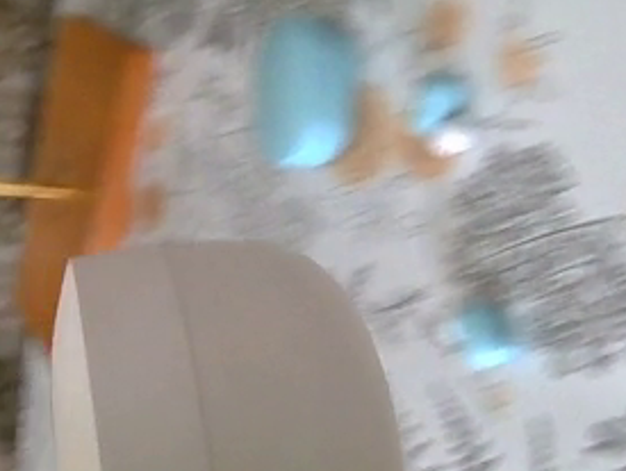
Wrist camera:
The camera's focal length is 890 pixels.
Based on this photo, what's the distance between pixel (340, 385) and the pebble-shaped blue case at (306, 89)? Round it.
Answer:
I'd say 27 cm.
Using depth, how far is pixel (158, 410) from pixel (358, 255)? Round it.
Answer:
Roughly 28 cm in a straight line.
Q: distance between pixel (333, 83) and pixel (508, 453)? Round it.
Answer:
Somewhere around 15 cm.
